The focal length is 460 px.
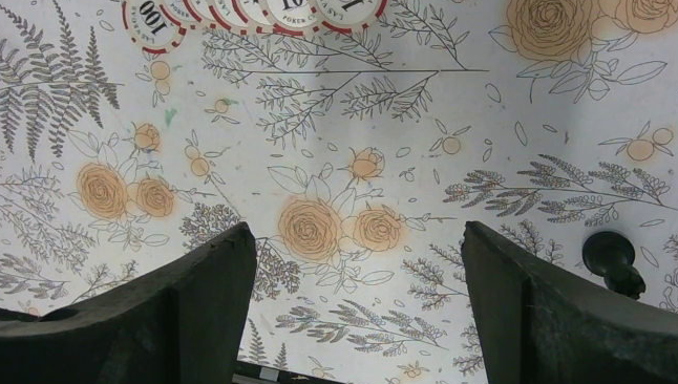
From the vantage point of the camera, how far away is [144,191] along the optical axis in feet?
0.98

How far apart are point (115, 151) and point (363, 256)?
17.2cm

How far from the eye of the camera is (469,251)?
0.459 ft

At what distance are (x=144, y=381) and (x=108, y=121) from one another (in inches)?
9.97

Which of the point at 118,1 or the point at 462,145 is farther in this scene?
the point at 118,1

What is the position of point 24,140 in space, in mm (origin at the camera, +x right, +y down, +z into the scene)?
(-213, -35, 315)

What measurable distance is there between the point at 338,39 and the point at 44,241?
10.48 inches

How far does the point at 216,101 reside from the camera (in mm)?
264

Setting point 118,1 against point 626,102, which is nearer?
point 626,102

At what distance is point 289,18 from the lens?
22.8cm

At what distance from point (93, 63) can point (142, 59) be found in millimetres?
35

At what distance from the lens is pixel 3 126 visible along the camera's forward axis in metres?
0.32

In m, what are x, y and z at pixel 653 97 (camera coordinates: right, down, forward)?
(0.146, -0.044, 0.200)

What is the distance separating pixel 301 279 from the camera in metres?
0.29

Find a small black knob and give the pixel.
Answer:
(614, 259)

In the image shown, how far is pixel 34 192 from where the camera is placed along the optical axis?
0.33 m

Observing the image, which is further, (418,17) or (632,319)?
(418,17)

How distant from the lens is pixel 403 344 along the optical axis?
0.28 metres
